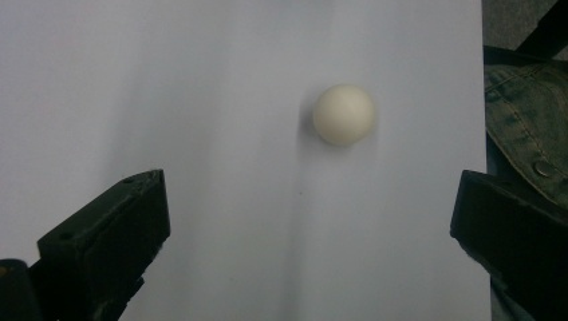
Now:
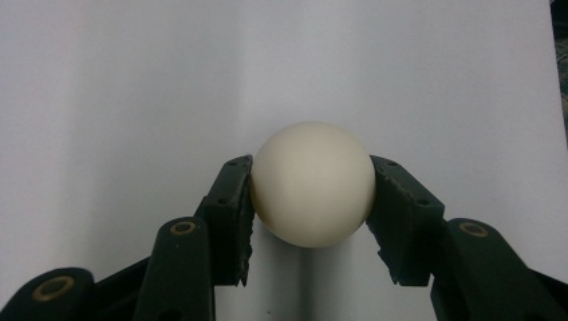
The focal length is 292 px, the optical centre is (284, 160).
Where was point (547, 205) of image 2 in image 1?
[470, 151]
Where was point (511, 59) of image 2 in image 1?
[457, 66]
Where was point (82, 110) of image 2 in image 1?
[200, 72]
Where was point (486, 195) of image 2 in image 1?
[435, 142]
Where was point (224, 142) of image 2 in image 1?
[282, 97]
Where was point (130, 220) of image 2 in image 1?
[224, 136]
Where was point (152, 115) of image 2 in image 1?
[241, 79]
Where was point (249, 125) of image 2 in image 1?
[298, 89]
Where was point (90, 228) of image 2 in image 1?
[200, 139]
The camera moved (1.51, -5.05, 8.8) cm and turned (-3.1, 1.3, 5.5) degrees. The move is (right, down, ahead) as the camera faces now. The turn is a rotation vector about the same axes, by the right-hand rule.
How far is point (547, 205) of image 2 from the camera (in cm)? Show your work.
In image 1: (470, 151)
Lens distortion: small
Without the rotation = (470, 151) rotated by (3.1, -1.3, -5.5) degrees = (459, 118)
Shift in x = 459 - 547 = -88 px
Pixels from centre = 459 - 284 = 175 px
Depth = (focal length * move right - pixels from centre * move ahead) / shift = (292 * 1.51 - 175 * 8.8) / (-88) = (440.92 - 1540) / (-88) = -1099.08 / (-88) = 12.5 cm
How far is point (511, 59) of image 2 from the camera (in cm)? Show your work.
In image 1: (457, 66)
Lens distortion: small
Without the rotation = (457, 66) rotated by (3.1, -1.3, -5.5) degrees = (441, 33)
Shift in x = 441 - 511 = -70 px
Pixels from centre = 441 - 284 = 157 px
Depth = (focal length * move right - pixels from centre * move ahead) / shift = (292 * 1.51 - 157 * 8.8) / (-70) = (440.92 - 1381.6) / (-70) = -940.68 / (-70) = 13.4 cm
